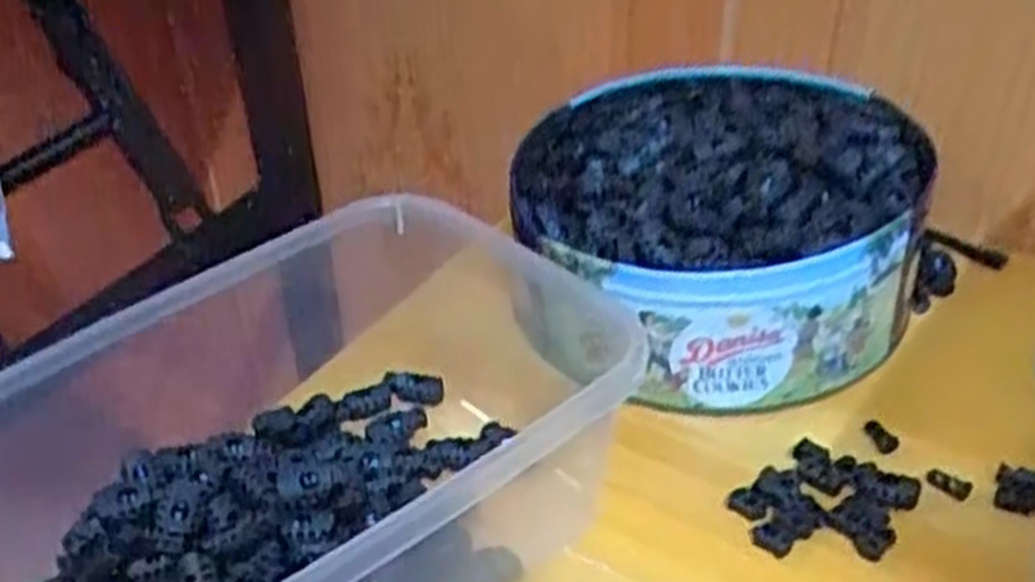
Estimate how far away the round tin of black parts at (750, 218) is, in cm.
51.7
